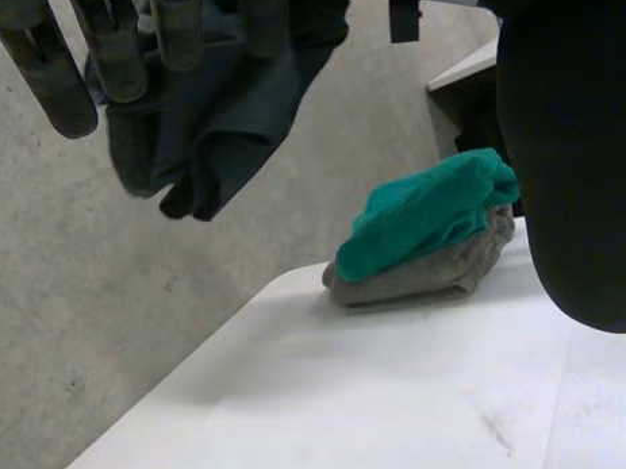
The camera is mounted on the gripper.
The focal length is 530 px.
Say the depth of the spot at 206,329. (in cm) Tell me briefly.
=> The range from the camera to the spot at 206,329 is 84.0 centimetres.
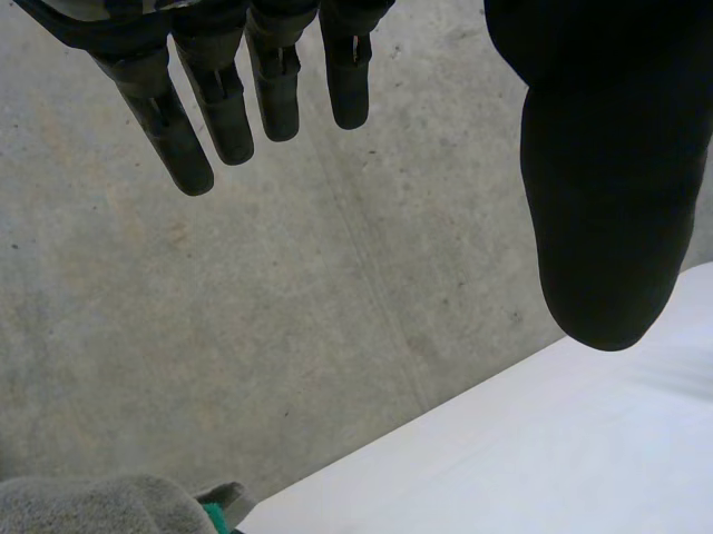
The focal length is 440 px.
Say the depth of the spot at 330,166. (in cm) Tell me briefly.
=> The range from the camera to the spot at 330,166 is 68.9 centimetres.
